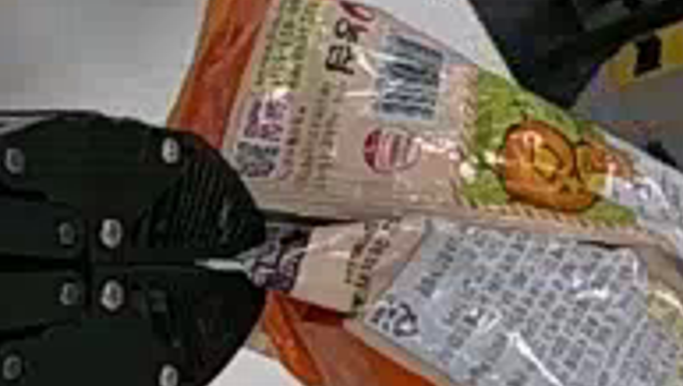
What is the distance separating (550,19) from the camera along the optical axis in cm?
205.6

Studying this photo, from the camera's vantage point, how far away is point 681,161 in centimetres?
221.9

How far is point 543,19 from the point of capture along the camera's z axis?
203.7 cm

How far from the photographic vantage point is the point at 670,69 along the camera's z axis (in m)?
2.107
